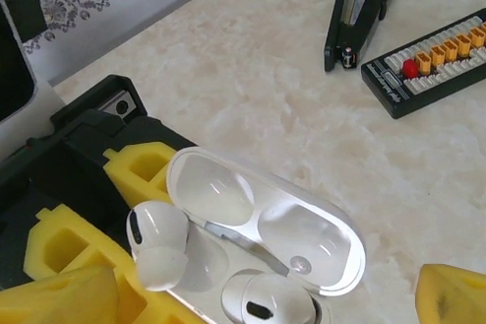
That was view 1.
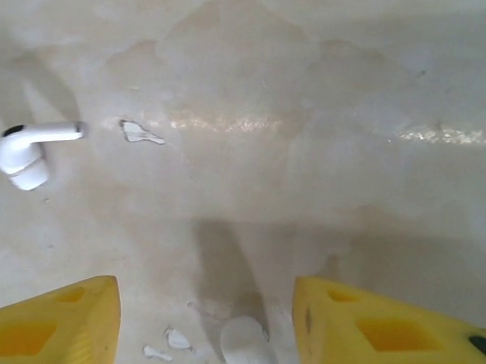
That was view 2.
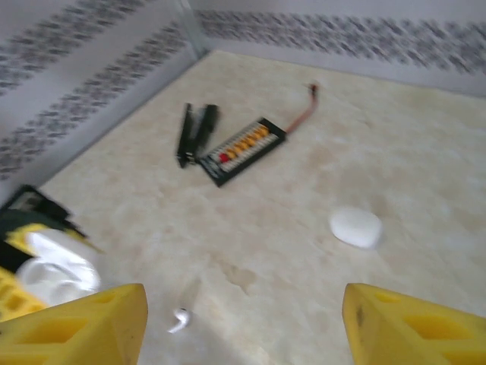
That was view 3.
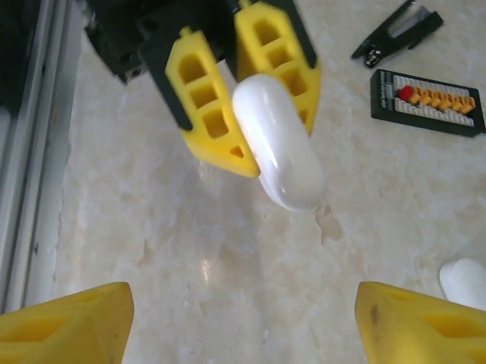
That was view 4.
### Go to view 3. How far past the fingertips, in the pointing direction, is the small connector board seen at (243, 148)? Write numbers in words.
Forty-one centimetres

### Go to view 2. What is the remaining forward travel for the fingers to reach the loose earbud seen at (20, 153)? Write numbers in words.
Five centimetres

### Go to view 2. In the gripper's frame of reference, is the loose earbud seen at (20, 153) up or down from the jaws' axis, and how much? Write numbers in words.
One centimetre up

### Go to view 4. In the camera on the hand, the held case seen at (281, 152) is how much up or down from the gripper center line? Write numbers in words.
Three centimetres up

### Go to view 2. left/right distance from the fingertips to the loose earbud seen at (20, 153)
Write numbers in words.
Six centimetres left

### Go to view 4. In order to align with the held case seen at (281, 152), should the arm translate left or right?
Right

